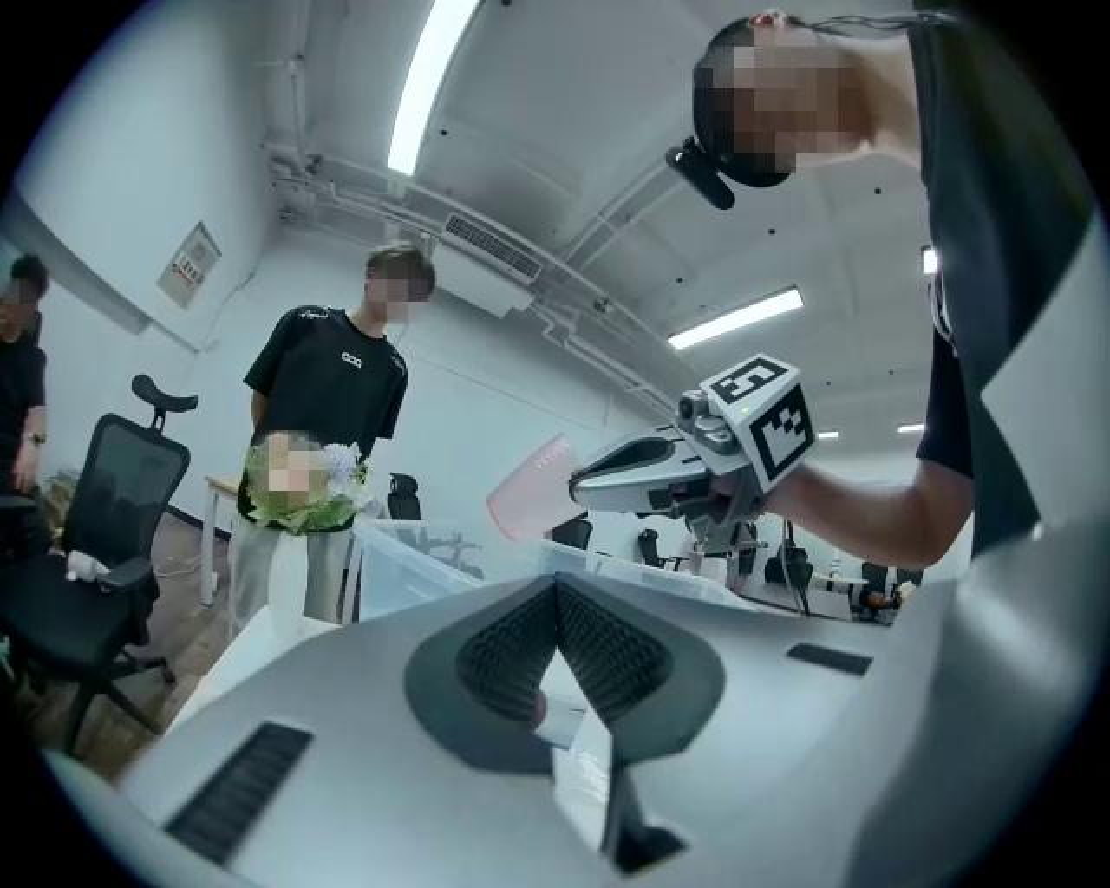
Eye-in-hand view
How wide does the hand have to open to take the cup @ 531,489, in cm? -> 8.2 centimeters
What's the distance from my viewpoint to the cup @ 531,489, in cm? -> 22.9 centimeters
